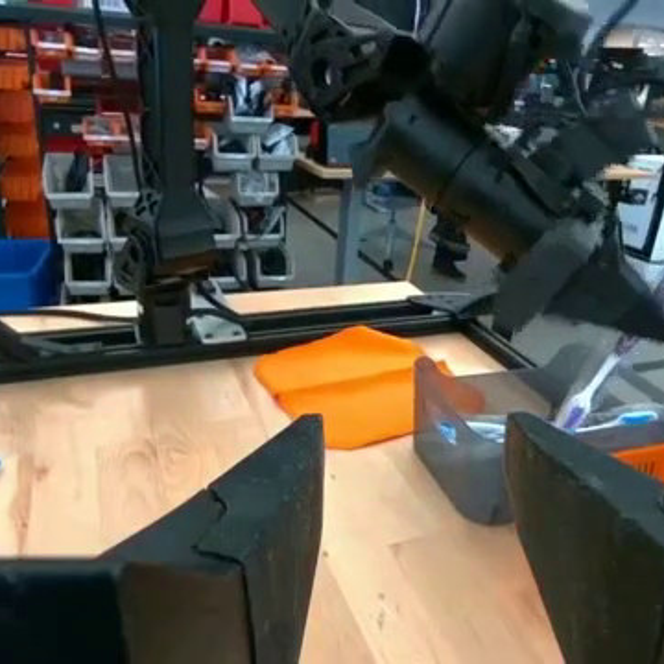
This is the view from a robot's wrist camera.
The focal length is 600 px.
[request] left or right of the jaws: the grey bin at x=467, y=473
Tell me briefly.
[reply] Confirmed: right.
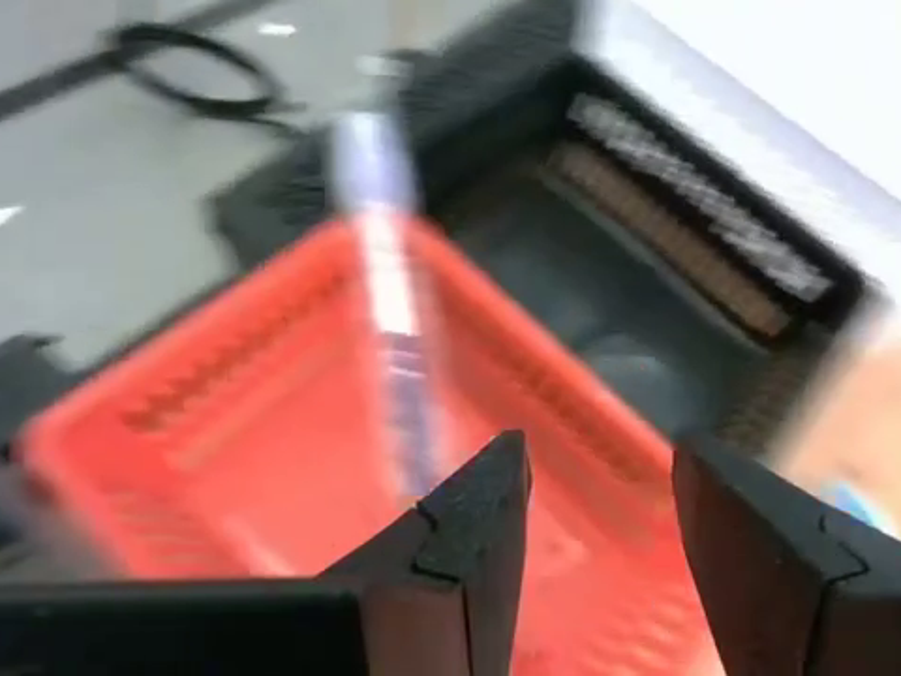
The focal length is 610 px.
[request] left or right of the jaws: the blurred pale toothbrush at x=389, y=282
Tell me briefly.
[reply] Confirmed: left.
